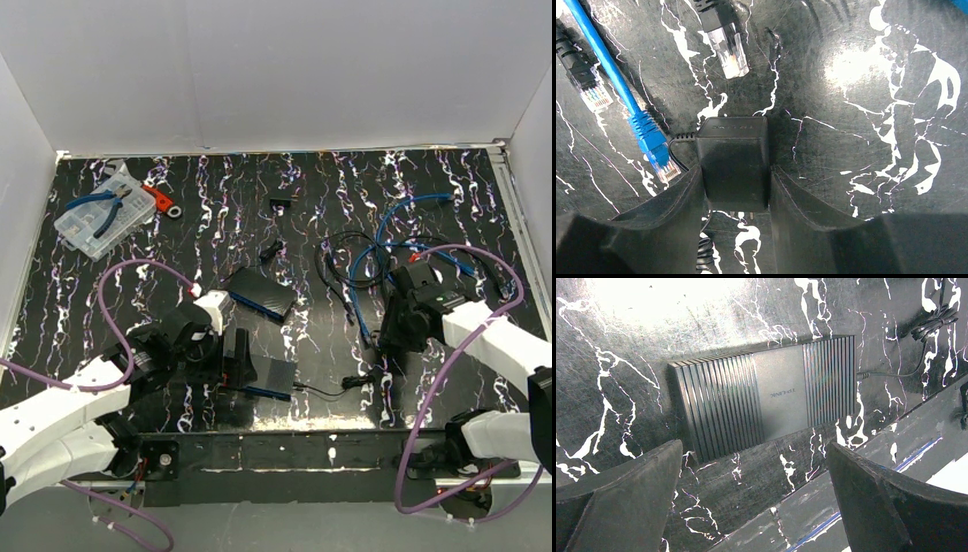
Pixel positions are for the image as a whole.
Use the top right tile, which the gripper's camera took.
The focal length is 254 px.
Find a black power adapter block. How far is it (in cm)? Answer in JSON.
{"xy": [733, 152], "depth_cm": 12.2}
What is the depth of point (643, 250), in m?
0.05
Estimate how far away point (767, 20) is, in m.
0.12
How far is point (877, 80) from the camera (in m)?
0.12
